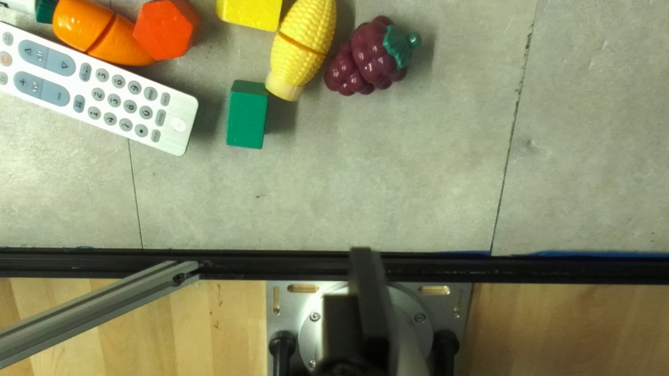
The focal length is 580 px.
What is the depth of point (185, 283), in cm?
50.0
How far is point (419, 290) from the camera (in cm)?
52.9
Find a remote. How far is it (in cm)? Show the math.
Position in the image: (59, 78)
Edge pixels: (78, 118), (100, 60)
Size in the image = √((100 - 78)² + (118 - 60)²) = 62 px
Real size ≈ 4.6 cm
Depth = focal length · real size / size in the image = 580 · 4.6 / 62 = 43.0 cm
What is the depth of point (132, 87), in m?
0.419
